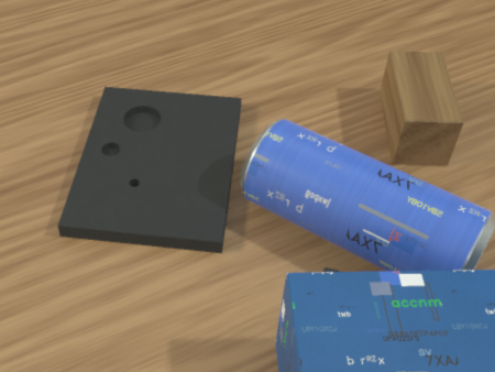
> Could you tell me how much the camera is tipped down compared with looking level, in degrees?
48
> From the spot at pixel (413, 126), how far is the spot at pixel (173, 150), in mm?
149
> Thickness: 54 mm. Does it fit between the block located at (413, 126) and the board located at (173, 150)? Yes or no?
yes
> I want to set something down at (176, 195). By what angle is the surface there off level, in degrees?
0
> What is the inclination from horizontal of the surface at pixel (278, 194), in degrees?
75
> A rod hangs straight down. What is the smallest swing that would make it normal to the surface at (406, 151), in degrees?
90
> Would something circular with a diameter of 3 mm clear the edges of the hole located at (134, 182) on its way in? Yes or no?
yes
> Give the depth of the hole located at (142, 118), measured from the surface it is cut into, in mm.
6
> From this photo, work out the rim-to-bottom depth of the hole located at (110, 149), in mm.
5
